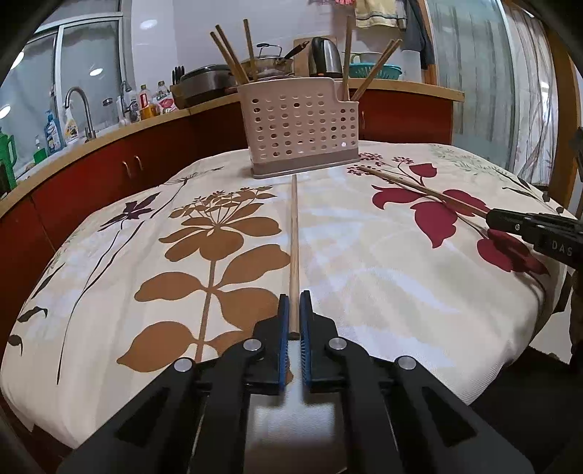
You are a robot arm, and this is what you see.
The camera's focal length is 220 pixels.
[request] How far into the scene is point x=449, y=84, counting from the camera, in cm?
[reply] 92.1cm
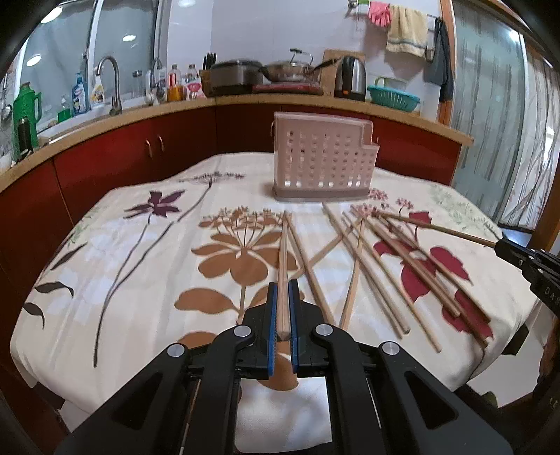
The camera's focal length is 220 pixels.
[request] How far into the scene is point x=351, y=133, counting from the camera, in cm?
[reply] 30.6cm
